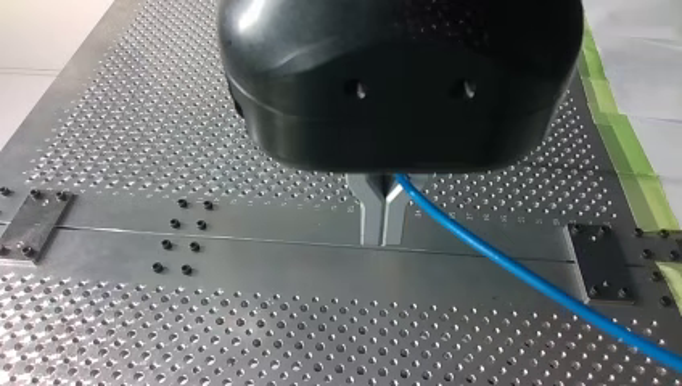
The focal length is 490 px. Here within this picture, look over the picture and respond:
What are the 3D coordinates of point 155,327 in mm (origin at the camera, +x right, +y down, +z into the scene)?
(-185, 115, 473)

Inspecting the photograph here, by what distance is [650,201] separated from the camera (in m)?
0.596

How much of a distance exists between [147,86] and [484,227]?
0.520 m

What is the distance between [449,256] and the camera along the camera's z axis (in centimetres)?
53.6

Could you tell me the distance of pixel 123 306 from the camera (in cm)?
48.7

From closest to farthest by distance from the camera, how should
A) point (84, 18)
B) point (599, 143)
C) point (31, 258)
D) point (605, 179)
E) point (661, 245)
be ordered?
point (31, 258)
point (661, 245)
point (605, 179)
point (599, 143)
point (84, 18)

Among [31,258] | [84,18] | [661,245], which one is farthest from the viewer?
[84,18]

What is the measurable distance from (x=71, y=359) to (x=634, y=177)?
0.665 metres

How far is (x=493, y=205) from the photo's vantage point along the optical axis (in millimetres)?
586

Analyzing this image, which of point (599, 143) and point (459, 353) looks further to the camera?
point (599, 143)

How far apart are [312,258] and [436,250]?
0.137m

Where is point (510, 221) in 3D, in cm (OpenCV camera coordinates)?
(19.1, 1.5, 57.1)

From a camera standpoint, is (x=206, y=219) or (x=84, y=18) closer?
(x=206, y=219)

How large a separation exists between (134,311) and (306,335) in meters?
0.172

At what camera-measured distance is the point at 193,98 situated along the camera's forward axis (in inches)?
27.76

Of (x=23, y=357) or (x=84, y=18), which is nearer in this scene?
(x=23, y=357)

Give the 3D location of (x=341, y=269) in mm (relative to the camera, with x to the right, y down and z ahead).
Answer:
(-5, 66, 522)

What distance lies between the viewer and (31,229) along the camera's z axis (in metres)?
0.541

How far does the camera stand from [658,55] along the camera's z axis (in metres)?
0.814

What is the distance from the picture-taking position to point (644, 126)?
689 mm

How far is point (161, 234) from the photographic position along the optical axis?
547mm

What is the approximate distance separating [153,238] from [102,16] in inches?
20.27

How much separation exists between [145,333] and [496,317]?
0.343m
